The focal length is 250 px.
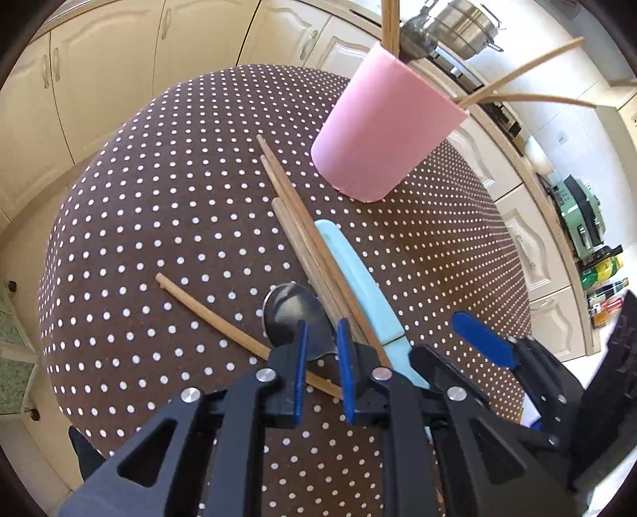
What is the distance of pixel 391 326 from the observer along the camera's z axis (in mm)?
145

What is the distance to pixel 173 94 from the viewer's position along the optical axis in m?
0.154

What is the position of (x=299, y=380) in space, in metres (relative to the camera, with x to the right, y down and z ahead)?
(-0.007, 0.039, 0.077)

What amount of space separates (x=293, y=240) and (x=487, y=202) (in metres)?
0.384

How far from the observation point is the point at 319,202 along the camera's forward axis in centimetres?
17.4

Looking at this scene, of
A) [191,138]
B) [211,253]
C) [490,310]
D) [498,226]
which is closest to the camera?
[211,253]

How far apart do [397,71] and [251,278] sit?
0.478 feet

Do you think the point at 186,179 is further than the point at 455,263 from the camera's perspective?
No

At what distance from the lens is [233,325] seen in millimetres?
118

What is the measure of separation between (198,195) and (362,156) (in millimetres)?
113

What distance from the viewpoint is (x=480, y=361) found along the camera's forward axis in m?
0.190

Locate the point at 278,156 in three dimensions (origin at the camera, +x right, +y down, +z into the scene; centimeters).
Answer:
(-3.3, -8.5, 17.5)

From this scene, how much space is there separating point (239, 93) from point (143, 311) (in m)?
0.214

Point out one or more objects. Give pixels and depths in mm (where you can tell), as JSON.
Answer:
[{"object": "metal spoon", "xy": [294, 318]}, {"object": "pink cup", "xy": [385, 124], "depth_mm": 130}, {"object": "light blue sheathed knife", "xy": [363, 290], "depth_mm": 147}]

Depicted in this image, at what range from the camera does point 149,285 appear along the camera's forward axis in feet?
0.343

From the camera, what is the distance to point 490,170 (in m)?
0.547

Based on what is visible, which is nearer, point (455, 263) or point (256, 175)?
point (256, 175)

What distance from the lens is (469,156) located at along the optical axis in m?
0.572
